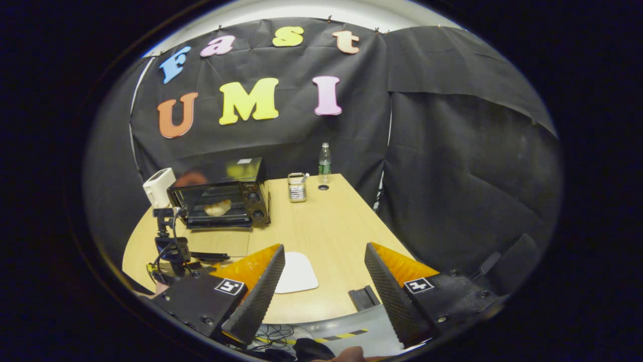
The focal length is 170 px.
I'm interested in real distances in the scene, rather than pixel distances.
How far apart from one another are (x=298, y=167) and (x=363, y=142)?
0.485 meters

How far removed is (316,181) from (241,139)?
0.528m

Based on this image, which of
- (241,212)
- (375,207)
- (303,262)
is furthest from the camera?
(375,207)

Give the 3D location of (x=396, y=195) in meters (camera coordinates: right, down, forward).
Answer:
(0.542, 0.094, 1.089)

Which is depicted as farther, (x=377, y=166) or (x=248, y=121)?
(x=377, y=166)

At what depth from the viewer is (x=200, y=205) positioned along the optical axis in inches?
19.51

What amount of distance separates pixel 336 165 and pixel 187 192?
88.6 cm

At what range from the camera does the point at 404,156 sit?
954mm

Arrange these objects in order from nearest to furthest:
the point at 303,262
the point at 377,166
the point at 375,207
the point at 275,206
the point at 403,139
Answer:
the point at 303,262, the point at 275,206, the point at 403,139, the point at 377,166, the point at 375,207

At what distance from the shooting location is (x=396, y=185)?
1.075 m

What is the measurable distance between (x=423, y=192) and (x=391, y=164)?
0.349 meters

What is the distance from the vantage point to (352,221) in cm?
53.4

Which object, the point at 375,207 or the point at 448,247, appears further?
the point at 375,207

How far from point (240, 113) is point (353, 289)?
1.046 meters

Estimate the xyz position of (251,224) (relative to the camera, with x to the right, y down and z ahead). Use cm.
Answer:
(-23.4, 15.3, 48.5)

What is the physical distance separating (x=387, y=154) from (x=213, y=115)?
3.998 ft

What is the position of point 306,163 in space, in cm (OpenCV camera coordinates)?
(-10.0, -15.2, 100.2)

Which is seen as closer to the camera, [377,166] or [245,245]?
[245,245]

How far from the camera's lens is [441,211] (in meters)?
0.741

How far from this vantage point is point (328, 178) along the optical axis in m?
0.842

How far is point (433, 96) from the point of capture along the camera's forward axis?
2.002 ft

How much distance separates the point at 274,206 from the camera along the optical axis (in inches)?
24.33

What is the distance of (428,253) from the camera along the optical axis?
2.692 ft
